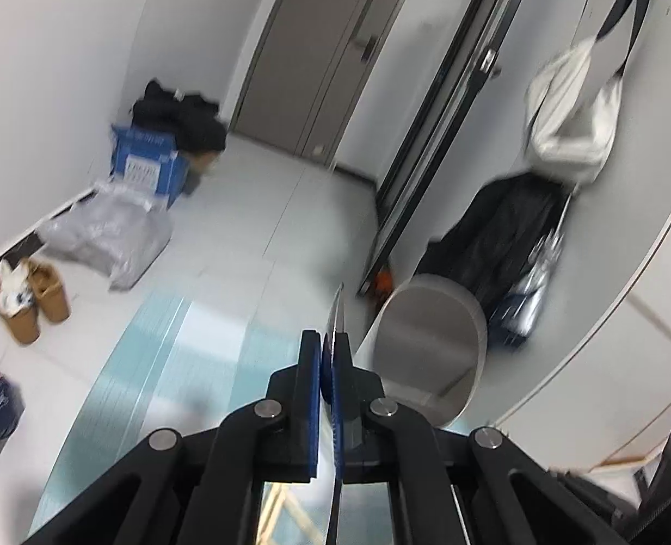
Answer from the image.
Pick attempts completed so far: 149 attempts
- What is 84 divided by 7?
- It's 12
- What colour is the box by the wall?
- The box by the wall is blue.
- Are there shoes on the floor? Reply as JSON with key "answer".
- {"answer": "yes"}
- Is pixel (260, 44) farther from the camera than the blue box near (148, 162), or is it the other way around?
- The farther one is pixel (260, 44).
- Please tell me the depth of the spot near (431, 347) as seen from the camera. In meters, please.
- Somewhere near 0.3 m.
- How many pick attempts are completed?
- 149 attempts
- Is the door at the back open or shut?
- The door at the back is shut.
